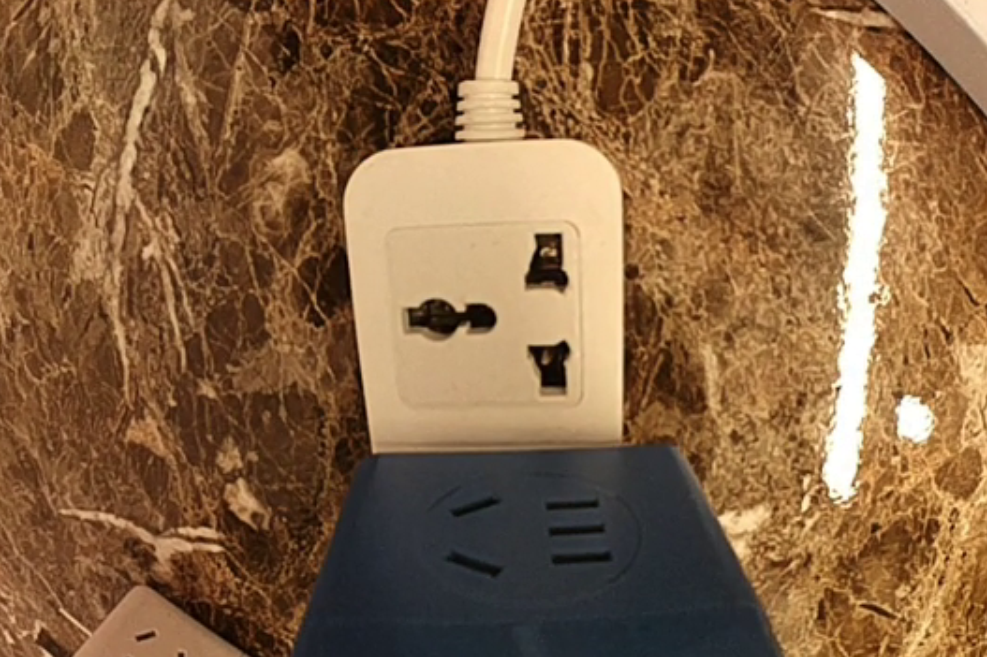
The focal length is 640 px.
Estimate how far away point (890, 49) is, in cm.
11.9
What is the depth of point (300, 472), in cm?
16.1
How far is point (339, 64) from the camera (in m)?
0.129
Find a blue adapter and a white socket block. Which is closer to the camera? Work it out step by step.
Blue adapter: at (534, 622), depth ≈ 6.9 cm
White socket block: at (446, 221), depth ≈ 10.4 cm
Depths: 6.9 < 10.4
Closer to the camera: blue adapter
